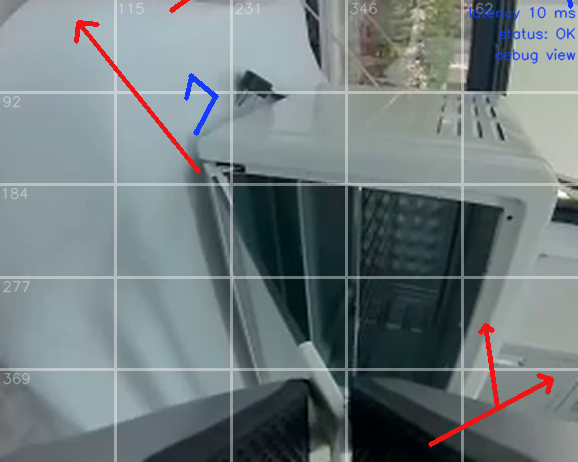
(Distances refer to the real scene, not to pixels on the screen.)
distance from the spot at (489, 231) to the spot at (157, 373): 30 cm
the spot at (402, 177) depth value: 20 cm
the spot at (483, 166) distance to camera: 18 cm
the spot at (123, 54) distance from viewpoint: 22 cm
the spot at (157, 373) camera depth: 29 cm
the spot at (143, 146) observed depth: 25 cm
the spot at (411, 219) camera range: 48 cm
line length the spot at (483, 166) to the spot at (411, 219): 32 cm
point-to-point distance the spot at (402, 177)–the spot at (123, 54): 21 cm
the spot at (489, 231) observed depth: 21 cm
